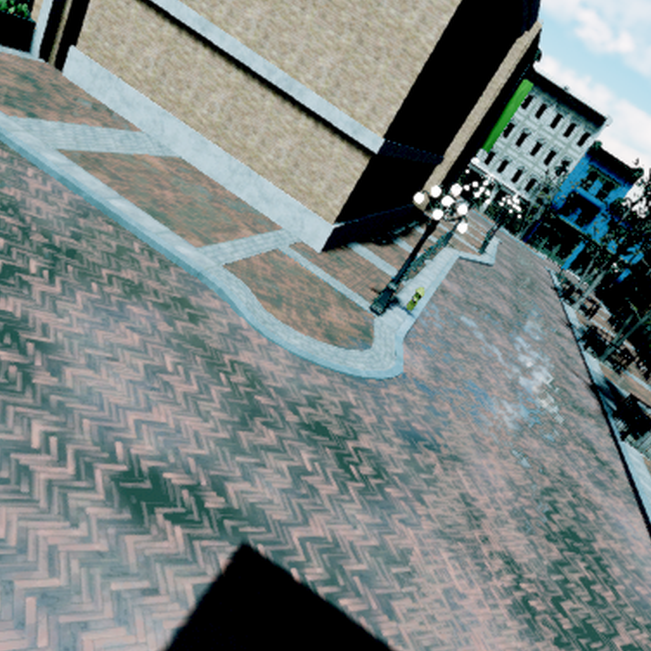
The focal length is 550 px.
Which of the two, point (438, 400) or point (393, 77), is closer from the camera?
point (438, 400)

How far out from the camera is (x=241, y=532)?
6.17m

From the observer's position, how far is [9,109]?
1297 cm

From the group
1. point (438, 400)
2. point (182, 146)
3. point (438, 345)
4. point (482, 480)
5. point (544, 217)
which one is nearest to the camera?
point (482, 480)

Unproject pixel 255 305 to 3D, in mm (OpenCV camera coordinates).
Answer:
(-1385, -352, 11247)

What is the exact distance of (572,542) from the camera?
9959 millimetres

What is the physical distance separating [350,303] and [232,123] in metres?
6.46

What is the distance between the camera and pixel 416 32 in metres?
14.4

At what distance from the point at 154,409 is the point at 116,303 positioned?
2410 mm

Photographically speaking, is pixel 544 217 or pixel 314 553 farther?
pixel 544 217

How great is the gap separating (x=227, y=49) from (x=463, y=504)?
43.8 ft

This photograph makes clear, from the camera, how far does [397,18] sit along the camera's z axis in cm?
1443

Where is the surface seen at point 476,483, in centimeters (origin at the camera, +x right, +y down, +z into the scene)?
(283, 297, 997)

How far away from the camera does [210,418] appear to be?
7.63 metres

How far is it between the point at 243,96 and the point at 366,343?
816cm

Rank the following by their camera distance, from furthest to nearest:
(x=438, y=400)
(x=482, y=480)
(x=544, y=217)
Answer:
(x=544, y=217)
(x=438, y=400)
(x=482, y=480)

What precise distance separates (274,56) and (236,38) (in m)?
1.17

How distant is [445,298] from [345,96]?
8304mm

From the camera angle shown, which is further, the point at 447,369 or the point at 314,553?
the point at 447,369

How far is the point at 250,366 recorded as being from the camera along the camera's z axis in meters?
9.33

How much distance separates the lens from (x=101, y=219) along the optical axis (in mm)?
11076

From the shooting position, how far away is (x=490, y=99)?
3352cm

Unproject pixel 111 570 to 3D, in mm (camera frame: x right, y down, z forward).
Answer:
(-1974, 2281, 5017)
